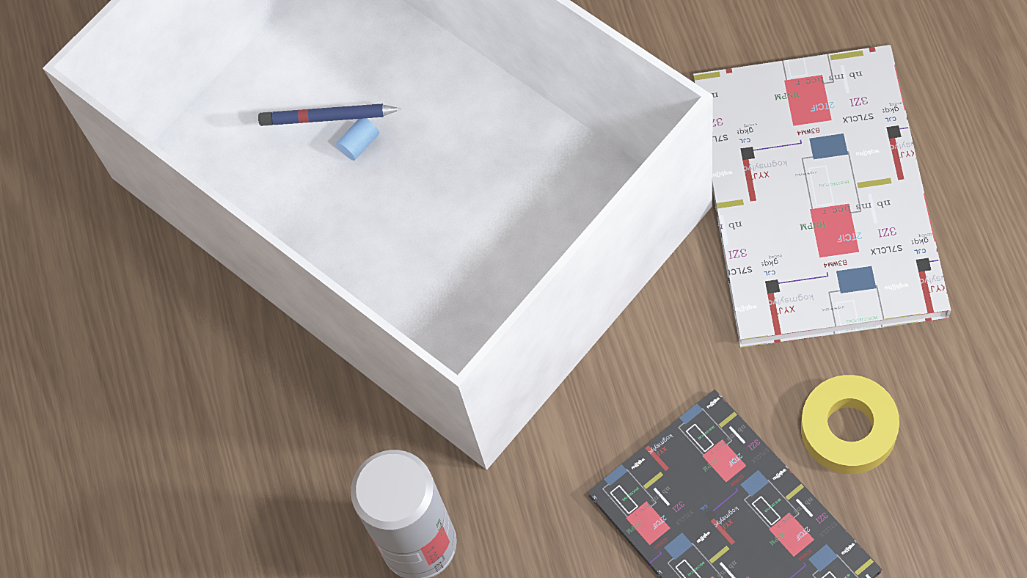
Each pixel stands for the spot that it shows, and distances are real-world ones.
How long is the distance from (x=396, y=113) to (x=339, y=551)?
1.137 feet

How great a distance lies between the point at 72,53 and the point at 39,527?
0.337 metres

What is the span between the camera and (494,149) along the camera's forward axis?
4.771ft

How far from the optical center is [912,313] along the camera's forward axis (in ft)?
4.453

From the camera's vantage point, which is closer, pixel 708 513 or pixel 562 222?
pixel 708 513

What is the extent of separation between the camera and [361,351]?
1.333 metres

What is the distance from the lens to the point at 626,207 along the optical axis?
1.260 metres

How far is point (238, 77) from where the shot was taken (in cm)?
150.0

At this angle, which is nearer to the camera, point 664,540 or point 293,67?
point 664,540

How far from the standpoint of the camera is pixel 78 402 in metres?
1.406

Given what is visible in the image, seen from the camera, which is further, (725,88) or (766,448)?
(725,88)

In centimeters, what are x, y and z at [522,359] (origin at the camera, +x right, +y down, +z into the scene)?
(0.6, 4.7, 127.4)

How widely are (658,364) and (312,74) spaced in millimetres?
362

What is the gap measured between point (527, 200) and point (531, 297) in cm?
22.5

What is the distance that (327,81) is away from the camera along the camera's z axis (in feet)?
4.892

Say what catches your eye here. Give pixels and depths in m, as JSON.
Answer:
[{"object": "book", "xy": [724, 506], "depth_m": 1.320}]

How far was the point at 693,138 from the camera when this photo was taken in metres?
1.288

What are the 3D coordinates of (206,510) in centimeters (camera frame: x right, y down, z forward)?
(-21.8, 15.7, 136.4)
